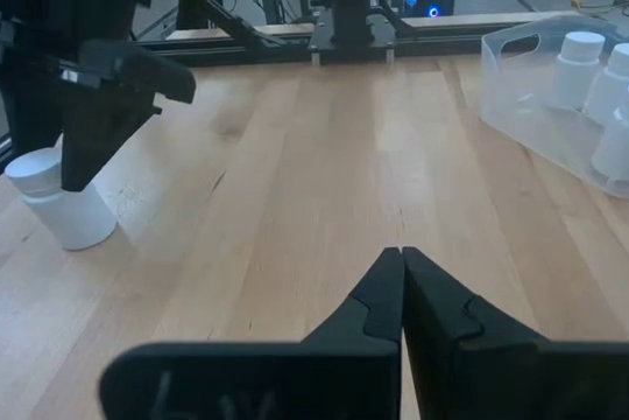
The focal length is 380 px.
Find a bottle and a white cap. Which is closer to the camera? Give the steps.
Bottle: at (75, 215), depth ≈ 27.7 cm
White cap: at (584, 42), depth ≈ 36.5 cm
Depths: 27.7 < 36.5
Closer: bottle
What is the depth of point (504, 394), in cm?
4.6
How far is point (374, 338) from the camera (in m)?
0.06
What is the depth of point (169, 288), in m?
0.26
